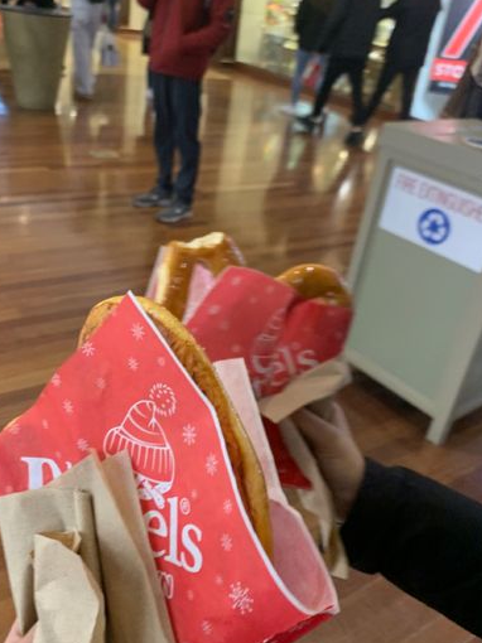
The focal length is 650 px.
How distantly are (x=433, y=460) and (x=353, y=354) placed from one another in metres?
0.46

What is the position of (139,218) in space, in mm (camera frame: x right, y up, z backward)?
(-548, 555, -3479)

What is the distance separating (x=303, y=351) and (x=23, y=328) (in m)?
1.89

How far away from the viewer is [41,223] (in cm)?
323

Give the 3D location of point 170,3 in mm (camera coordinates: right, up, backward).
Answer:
(-321, 1458, -2959)

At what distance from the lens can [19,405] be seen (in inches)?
77.3

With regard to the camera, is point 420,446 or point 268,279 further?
point 420,446

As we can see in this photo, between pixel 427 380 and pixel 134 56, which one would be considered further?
pixel 134 56

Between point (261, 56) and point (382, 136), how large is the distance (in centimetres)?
705

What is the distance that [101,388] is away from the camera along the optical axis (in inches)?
21.0

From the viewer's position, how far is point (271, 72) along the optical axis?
831 centimetres

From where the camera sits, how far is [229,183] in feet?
14.1

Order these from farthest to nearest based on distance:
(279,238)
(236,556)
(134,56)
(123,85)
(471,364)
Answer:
(134,56)
(123,85)
(279,238)
(471,364)
(236,556)

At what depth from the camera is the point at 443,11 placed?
6597 millimetres

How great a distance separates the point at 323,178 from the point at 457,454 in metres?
3.03

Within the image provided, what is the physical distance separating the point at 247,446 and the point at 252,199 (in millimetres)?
3696

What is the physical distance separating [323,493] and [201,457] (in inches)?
7.8

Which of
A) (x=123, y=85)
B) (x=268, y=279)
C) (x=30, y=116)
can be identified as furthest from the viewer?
(x=123, y=85)

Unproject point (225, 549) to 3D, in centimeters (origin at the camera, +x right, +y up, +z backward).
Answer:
(-1, -16, -46)

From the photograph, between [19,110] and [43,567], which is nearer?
[43,567]

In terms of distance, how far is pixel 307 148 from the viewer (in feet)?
18.0

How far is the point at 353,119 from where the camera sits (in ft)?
19.2

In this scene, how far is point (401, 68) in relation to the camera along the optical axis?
18.9 feet
